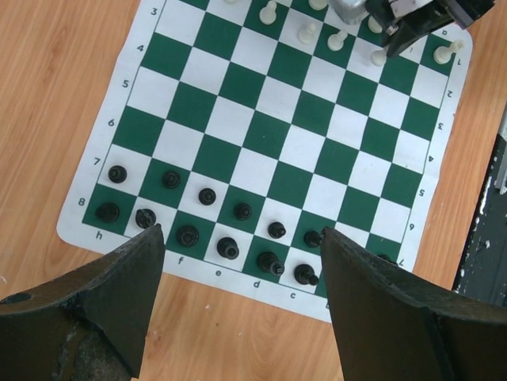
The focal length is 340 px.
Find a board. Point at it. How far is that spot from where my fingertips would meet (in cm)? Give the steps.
Where the fingertips would meet: at (242, 234), depth ≈ 14.9 cm
Board: at (276, 142), depth ≈ 32.8 cm
Ahead = object depth - fingertip depth = 32.8 - 14.9 = 17.9 cm
Right of the fingertips ≈ 3.1 cm
Down from the fingertips ≈ -6.7 cm
Total distance = sqrt(ahead^2 + right^2 + down^2) = sqrt(17.9^2 + 3.1^2 + (-6.7)^2) = 19.4 cm
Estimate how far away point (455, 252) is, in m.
0.358
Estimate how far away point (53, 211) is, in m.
0.295
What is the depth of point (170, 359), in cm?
30.7
